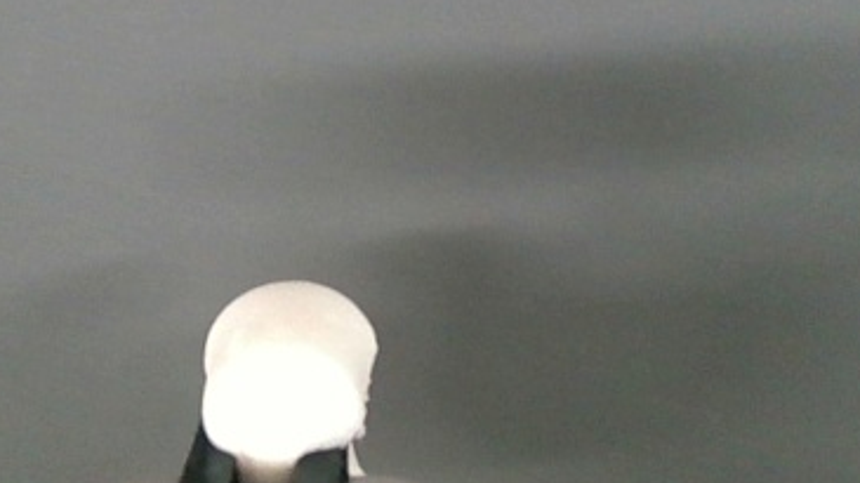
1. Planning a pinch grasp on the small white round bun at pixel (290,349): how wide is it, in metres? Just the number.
0.026
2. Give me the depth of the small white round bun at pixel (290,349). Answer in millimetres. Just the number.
138
